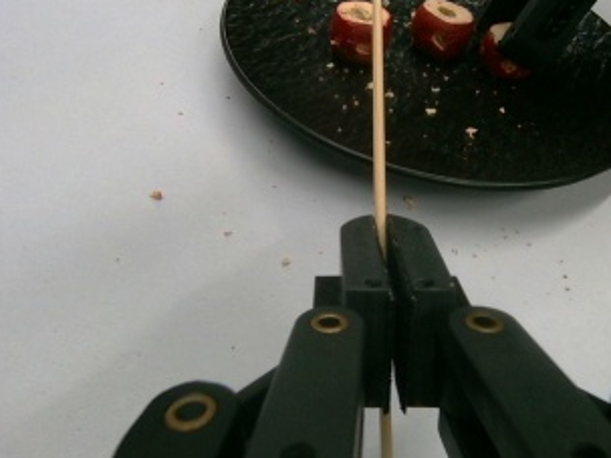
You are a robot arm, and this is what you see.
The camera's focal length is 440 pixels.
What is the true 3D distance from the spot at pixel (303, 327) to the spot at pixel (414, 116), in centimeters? roughly 14.5 cm
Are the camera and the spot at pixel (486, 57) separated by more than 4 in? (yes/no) Yes
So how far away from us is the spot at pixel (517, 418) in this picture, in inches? 1.9 in.
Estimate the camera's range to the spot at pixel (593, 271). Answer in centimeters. Around 15.8 cm.
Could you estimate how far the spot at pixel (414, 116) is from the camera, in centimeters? It's 19.0 cm away.
